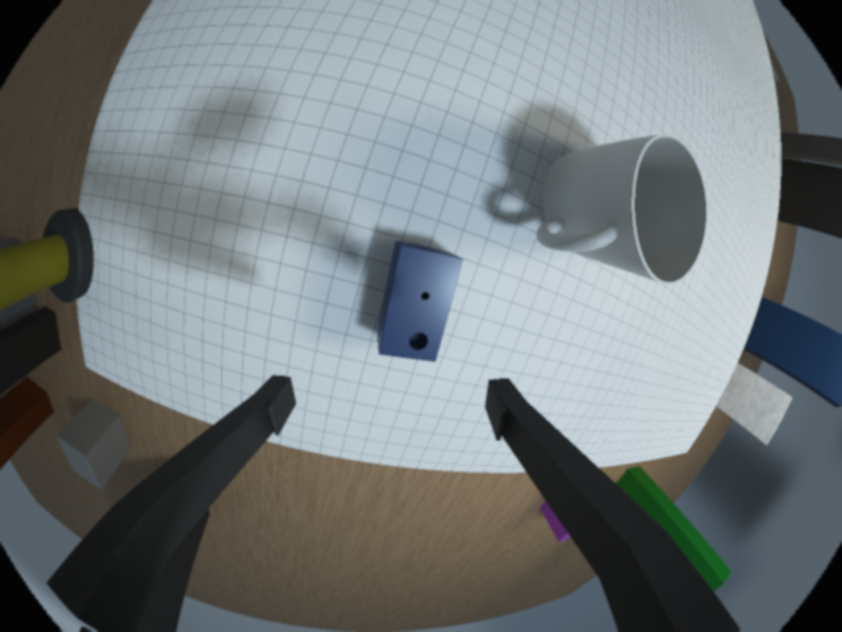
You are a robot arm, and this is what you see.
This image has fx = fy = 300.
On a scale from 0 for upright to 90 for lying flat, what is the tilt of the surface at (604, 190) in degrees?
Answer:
0
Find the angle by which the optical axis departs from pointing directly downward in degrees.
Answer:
22
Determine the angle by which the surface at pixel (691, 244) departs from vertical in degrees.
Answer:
0
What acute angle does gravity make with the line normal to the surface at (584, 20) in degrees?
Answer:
0
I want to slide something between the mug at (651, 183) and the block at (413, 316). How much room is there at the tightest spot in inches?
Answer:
2.0
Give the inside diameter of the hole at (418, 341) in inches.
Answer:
0.5
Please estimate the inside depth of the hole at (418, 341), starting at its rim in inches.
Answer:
0.5
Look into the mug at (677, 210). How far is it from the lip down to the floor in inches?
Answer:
3.5
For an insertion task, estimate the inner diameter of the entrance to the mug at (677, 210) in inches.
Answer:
3.5
